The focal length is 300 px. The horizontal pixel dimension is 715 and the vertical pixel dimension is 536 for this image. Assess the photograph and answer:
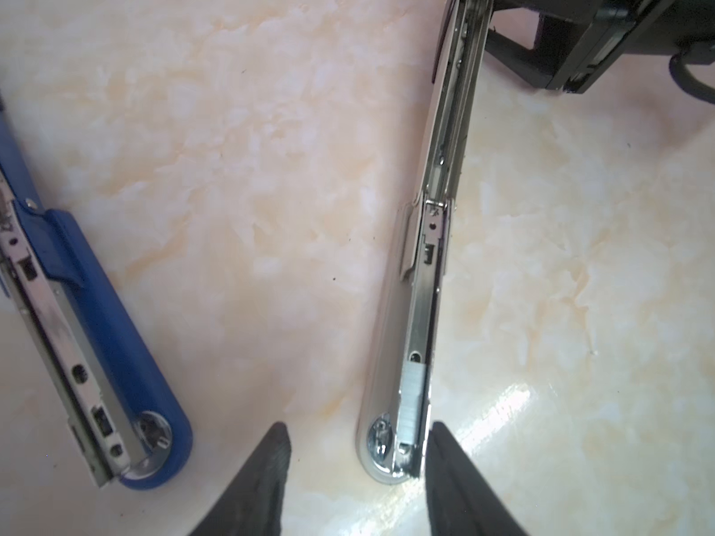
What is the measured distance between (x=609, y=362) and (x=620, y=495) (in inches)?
2.81

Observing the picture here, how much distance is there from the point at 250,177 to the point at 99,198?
8.9cm

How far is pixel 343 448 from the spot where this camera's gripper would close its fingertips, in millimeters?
86

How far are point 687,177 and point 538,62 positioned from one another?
15.0cm

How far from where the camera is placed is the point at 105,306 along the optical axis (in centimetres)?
16.1

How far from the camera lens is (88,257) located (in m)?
0.168

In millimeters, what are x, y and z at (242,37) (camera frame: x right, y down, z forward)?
(-82, -154, 214)

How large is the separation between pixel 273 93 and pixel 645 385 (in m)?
0.306

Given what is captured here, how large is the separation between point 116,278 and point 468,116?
22.7cm

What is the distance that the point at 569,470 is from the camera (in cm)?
17.9

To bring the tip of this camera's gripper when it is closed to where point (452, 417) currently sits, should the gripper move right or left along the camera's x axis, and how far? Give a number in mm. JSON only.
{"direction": "right", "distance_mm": 57}

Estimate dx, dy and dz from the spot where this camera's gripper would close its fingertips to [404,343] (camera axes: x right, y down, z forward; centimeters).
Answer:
(2.7, -1.1, 7.2)

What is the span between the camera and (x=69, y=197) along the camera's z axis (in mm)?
178

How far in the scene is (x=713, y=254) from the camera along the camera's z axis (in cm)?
22.1

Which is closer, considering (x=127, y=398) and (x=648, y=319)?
(x=127, y=398)

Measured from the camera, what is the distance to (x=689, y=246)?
220 mm

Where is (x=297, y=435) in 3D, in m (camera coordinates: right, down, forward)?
(-0.033, 0.087, 0.167)

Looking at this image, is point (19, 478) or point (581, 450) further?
point (581, 450)

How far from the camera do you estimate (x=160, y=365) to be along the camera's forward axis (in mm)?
166

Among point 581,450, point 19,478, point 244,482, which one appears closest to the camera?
point 244,482

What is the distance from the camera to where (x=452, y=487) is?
70 millimetres

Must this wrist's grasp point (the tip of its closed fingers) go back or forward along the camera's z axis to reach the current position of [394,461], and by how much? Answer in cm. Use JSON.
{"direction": "forward", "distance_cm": 6.6}

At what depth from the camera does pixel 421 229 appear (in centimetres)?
17.7

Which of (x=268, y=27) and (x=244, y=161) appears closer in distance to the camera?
(x=244, y=161)

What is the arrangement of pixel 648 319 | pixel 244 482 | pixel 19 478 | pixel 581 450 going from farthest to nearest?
1. pixel 648 319
2. pixel 581 450
3. pixel 19 478
4. pixel 244 482

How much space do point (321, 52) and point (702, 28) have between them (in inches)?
8.57

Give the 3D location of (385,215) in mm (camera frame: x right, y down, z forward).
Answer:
(18, -32, 199)
